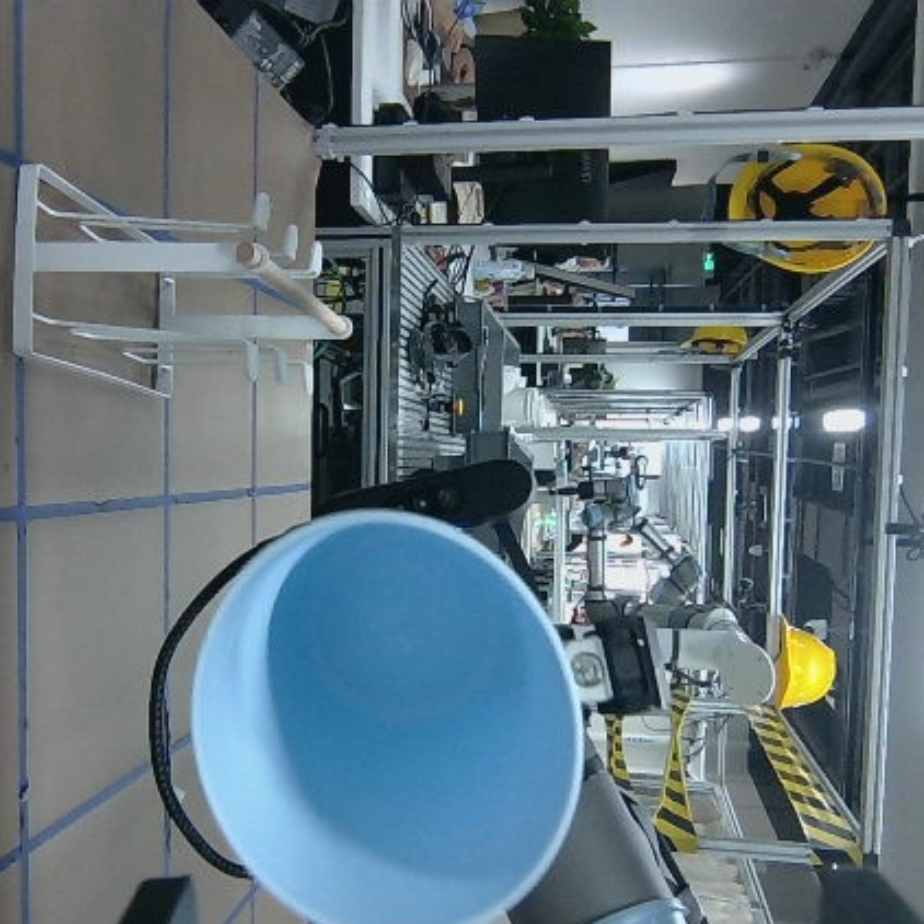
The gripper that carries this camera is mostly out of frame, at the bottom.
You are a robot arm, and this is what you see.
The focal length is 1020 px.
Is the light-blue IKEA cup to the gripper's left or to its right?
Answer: left
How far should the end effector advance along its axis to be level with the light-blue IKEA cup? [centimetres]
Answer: 10.6
